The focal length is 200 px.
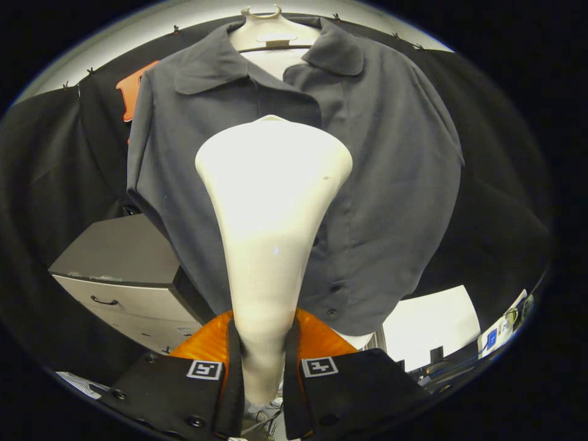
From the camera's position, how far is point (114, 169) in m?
0.77

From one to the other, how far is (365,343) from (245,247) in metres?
0.51

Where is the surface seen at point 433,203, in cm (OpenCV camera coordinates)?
(20.0, -3.0, 23.3)

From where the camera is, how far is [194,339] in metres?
0.08

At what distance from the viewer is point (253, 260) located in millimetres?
100

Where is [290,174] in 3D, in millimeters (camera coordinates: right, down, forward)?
(-2, -27, 102)

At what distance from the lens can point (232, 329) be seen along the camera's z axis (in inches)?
3.83

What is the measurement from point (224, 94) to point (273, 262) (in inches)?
8.37

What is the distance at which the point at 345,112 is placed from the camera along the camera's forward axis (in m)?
0.19

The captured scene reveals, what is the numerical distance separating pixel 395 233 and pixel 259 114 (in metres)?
0.25

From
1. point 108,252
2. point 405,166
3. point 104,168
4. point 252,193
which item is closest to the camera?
point 252,193

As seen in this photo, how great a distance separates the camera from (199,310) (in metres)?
0.35

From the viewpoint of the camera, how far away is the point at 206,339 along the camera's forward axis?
0.08m

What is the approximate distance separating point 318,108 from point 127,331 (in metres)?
1.00

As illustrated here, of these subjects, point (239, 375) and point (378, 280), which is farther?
point (378, 280)

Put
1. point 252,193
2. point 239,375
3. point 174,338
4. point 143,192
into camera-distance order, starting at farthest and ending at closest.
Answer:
1. point 174,338
2. point 143,192
3. point 252,193
4. point 239,375

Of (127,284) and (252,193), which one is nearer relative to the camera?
(252,193)

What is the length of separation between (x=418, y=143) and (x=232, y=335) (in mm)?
289

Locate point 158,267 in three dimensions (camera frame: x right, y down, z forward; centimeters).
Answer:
(-24.7, 9.9, 29.9)

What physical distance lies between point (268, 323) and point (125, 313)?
1.823 ft

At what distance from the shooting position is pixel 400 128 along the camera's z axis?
0.634 ft

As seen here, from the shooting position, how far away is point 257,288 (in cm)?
9.9

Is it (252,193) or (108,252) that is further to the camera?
(108,252)
